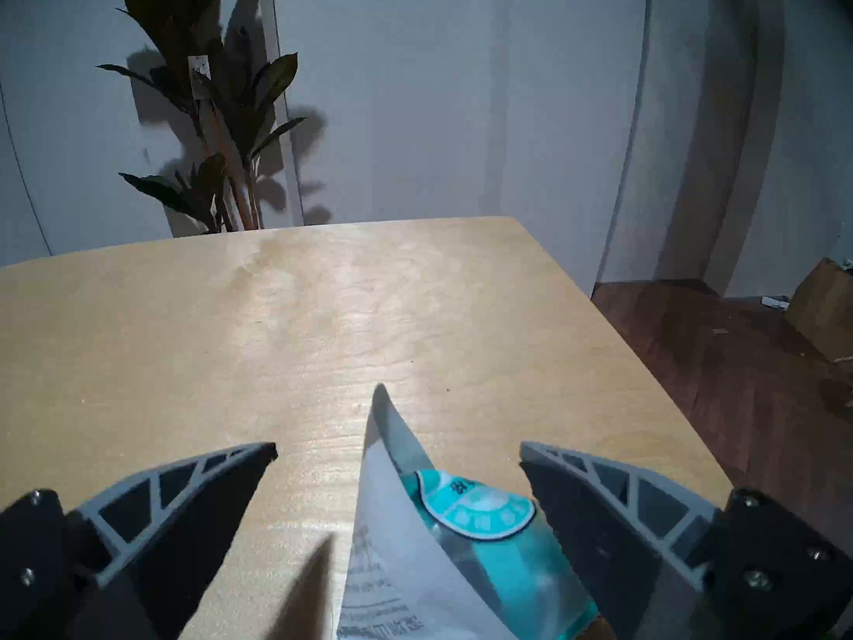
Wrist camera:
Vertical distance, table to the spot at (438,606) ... 5.9 centimeters
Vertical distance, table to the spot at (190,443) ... 0.0 centimeters
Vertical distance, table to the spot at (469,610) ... 6.0 centimeters
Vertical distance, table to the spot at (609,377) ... 0.0 centimeters
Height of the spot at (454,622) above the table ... 5.6 centimeters
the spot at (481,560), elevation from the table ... 6.7 centimeters
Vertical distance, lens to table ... 16.9 centimeters
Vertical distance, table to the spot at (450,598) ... 6.3 centimeters
